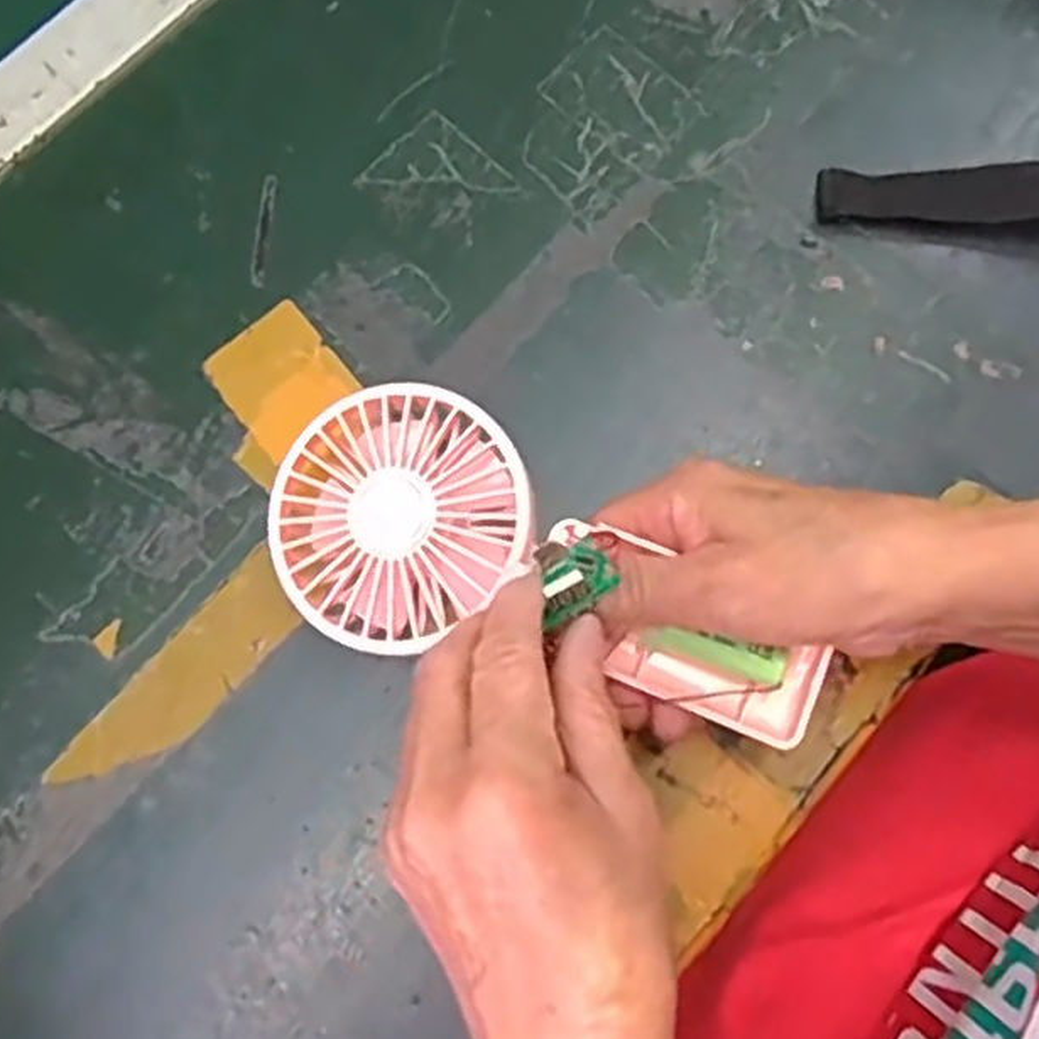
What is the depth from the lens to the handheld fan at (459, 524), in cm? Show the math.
Edge pixels: (267, 523), (832, 653)
Actual size parallel to the image plane ≈ 18.6 cm
Size in pixels = √((832 − 267)² + (653 − 523)²) = 580 px
Focal length ≈ 990 px
Distance = focal length × actual size / size in pixels = 990 × 18.6 / 580 = 31.7 cm
